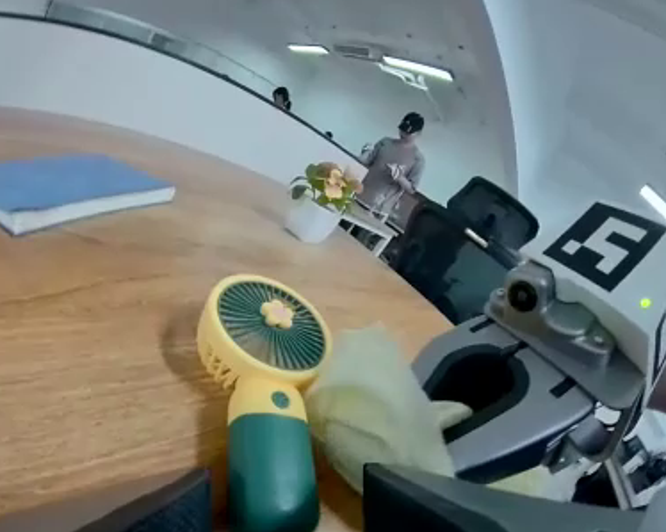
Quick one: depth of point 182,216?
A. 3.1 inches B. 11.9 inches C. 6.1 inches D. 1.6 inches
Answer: B. 11.9 inches
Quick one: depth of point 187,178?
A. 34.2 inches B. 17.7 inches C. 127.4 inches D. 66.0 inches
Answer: B. 17.7 inches
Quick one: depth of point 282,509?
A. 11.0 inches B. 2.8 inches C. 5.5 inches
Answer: B. 2.8 inches
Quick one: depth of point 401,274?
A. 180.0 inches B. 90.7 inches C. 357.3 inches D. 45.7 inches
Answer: D. 45.7 inches
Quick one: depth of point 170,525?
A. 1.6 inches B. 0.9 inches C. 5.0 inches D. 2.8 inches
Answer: A. 1.6 inches
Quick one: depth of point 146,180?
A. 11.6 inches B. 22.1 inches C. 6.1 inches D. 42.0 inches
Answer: A. 11.6 inches
